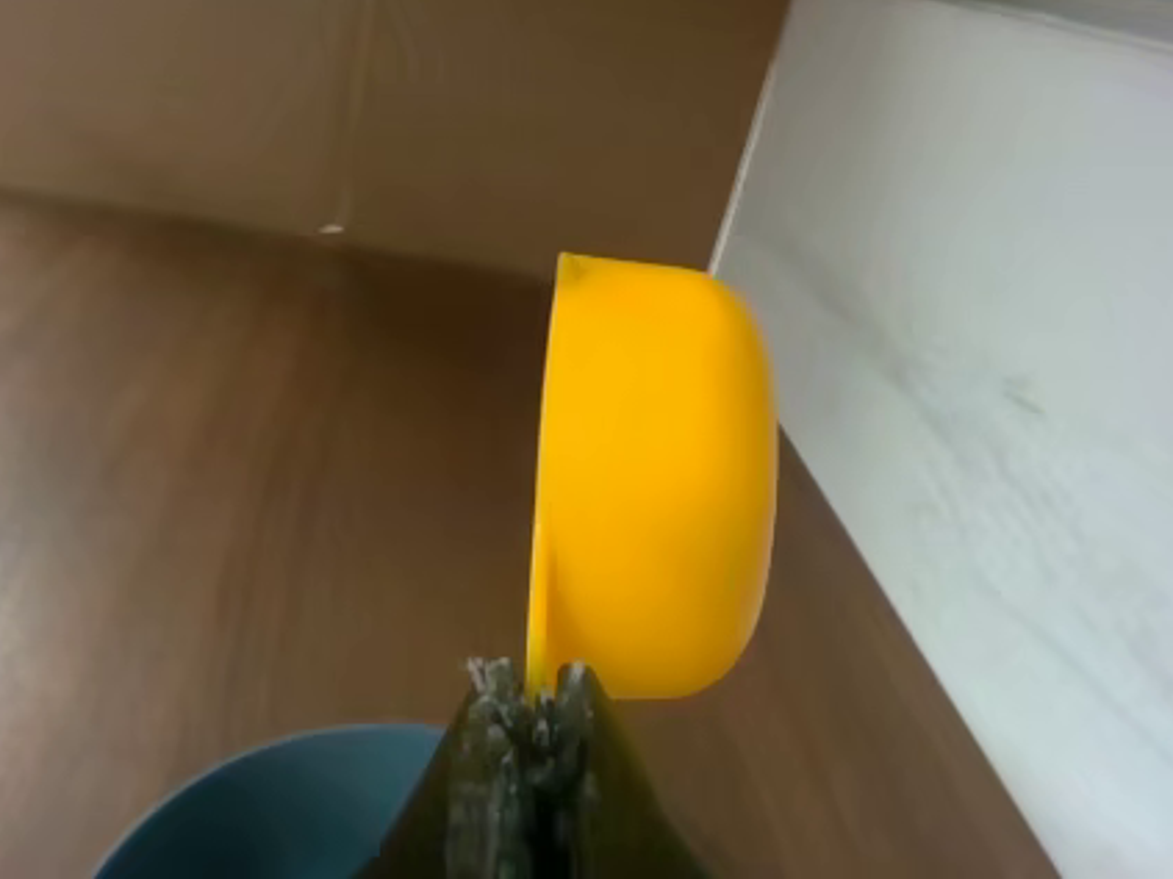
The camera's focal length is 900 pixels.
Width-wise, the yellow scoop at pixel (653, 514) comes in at 0.029 m.
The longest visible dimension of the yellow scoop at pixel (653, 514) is 0.058 m.
